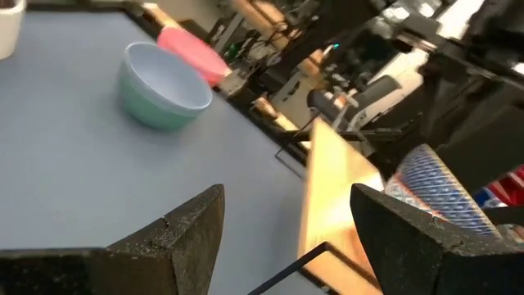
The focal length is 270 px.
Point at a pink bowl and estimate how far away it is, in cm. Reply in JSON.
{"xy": [177, 41], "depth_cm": 53.7}
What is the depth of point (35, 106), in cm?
33.4
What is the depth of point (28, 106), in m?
0.327
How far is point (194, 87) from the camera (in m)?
0.500
